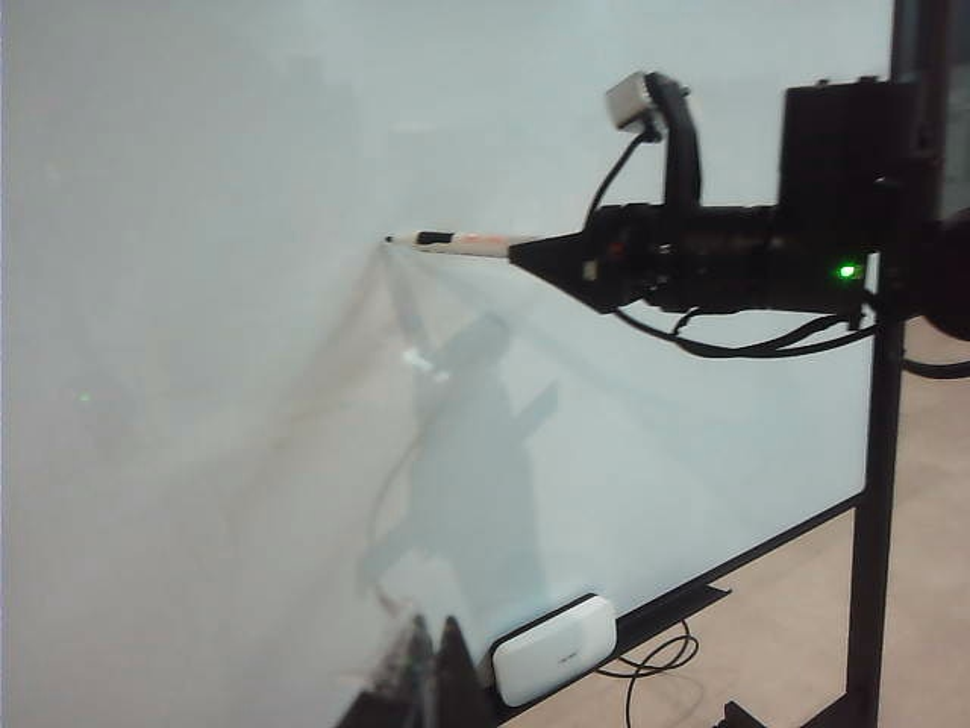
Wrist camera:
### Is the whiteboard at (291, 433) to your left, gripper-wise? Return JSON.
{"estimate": true}

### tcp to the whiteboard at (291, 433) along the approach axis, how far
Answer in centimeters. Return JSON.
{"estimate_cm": 34.6}

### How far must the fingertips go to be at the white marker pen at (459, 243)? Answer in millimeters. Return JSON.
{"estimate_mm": 385}

